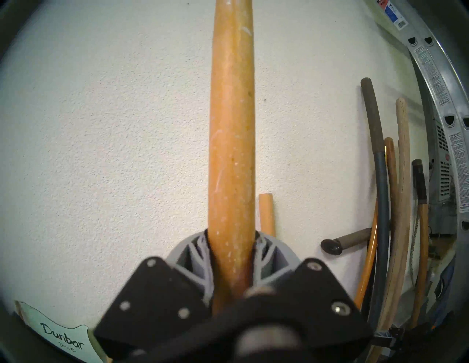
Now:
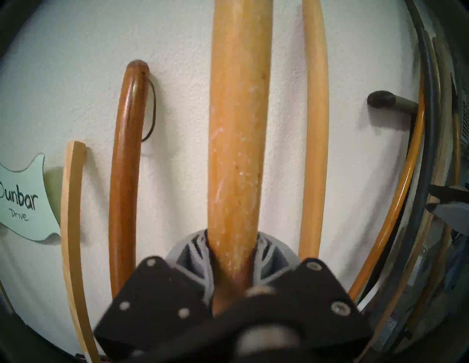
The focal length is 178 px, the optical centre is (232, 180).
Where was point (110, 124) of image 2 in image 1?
hidden
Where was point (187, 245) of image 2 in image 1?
on the gripper
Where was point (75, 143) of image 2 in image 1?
hidden
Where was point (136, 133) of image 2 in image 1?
hidden
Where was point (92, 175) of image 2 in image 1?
hidden
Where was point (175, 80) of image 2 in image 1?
hidden
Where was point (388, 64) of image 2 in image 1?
[340, 206]
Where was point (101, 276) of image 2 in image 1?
out of view
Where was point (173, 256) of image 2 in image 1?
on the gripper
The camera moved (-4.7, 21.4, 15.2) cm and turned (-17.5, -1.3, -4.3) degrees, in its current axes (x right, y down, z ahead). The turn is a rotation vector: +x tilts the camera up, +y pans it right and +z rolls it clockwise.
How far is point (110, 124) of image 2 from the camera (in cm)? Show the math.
Same point in image 1: hidden, so can't triangulate
Depth ≈ 22.8 cm
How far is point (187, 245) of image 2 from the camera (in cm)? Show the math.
Same point in image 1: it moves with the camera, so can't triangulate
Depth ≈ 10.2 cm
